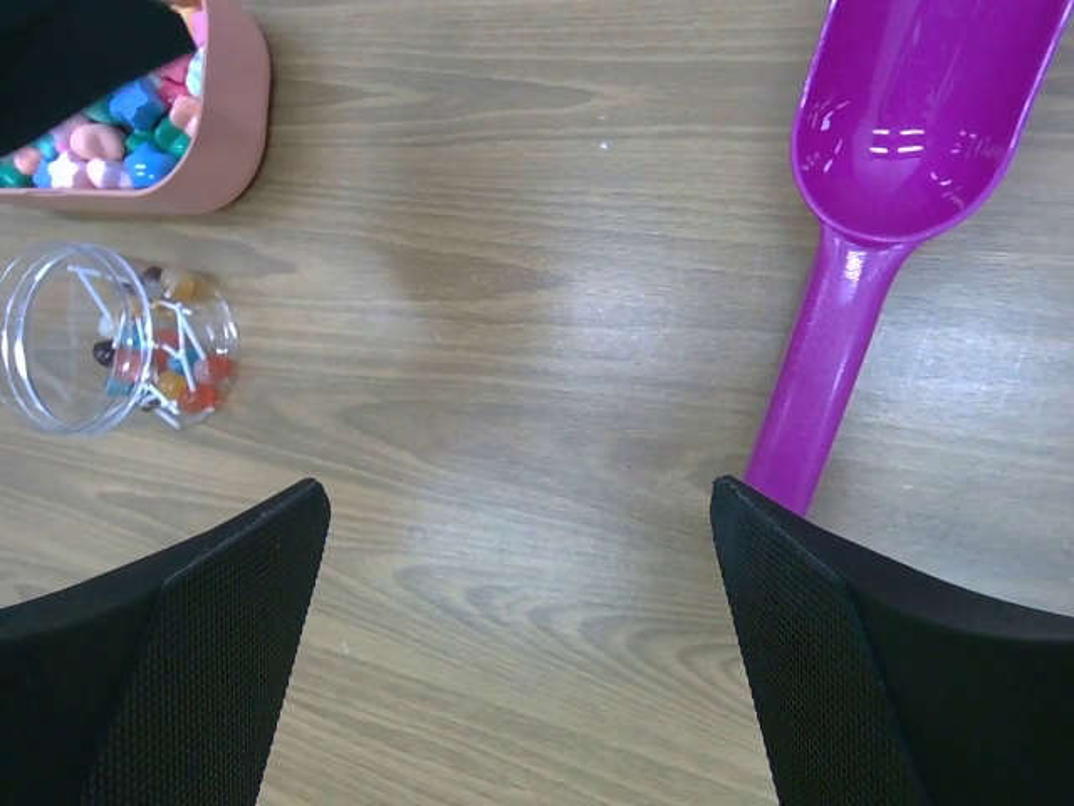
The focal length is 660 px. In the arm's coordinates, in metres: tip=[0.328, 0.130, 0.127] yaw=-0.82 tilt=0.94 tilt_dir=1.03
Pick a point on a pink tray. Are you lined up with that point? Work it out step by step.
Pink tray: pixel (213, 172)
Spot straight below the gripper: (629, 462)
Gap right in the image ≈ -0.175 m
Gap up in the image ≈ 0.126 m
Image right, in the arm's axes = (cos(yaw), sin(yaw)) = (cos(-0.82), sin(-0.82)) = (0.682, -0.731)
Image up, in the arm's axes = (-sin(yaw), cos(yaw)) = (0.731, 0.682)
Move = gap right × image right + gap up × image up = -0.175 × (0.682, -0.731) + 0.126 × (0.731, 0.682) = (-0.027, 0.214) m
New position = tip + move = (0.328, 0.130) + (-0.027, 0.214) = (0.301, 0.344) m
Distance to move = √((-0.027)² + 0.214²) = 0.216 m
Lined up (within 0.02 m)? 0.216 ≥ 0.02, so no
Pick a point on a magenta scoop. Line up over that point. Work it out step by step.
Magenta scoop: pixel (918, 91)
Spot straight below the gripper: (629, 462)
Gap right in the image ≈ 0.097 m
Gap up in the image ≈ 0.114 m
Image right, in the arm's axes = (cos(yaw), sin(yaw)) = (cos(-0.82), sin(-0.82)) = (0.682, -0.731)
Image up, in the arm's axes = (-sin(yaw), cos(yaw)) = (0.731, 0.682)
Move = gap right × image right + gap up × image up = 0.097 × (0.682, -0.731) + 0.114 × (0.731, 0.682) = (0.149, 0.007) m
New position = tip + move = (0.328, 0.130) + (0.149, 0.007) = (0.477, 0.137) m
Distance to move = √(0.149² + 0.007²) = 0.149 m
Lined up before moving (within 0.02 m)? 0.149 ≥ 0.02, so no
